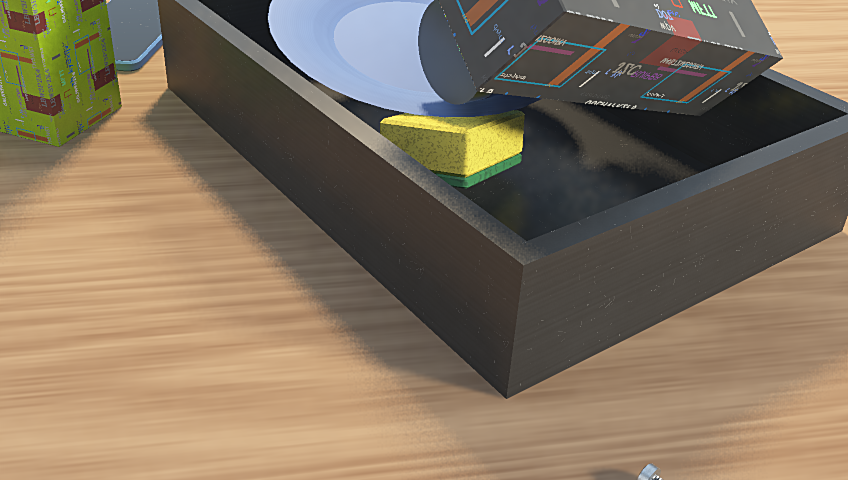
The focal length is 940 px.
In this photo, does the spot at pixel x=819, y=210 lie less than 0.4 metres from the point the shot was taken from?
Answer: No.
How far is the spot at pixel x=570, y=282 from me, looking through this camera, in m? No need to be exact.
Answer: 0.41 metres.
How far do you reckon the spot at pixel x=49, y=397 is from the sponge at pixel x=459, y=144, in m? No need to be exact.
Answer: 0.24 metres.
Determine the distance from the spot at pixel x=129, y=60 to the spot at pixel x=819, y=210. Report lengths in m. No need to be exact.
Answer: 0.48 metres.
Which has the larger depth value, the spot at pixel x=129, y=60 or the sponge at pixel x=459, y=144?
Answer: The spot at pixel x=129, y=60.
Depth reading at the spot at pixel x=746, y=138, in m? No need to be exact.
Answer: 0.58 metres.
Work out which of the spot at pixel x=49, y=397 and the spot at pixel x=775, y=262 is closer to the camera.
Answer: The spot at pixel x=49, y=397.
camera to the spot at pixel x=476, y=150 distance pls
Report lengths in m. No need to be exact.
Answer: 0.52 metres.
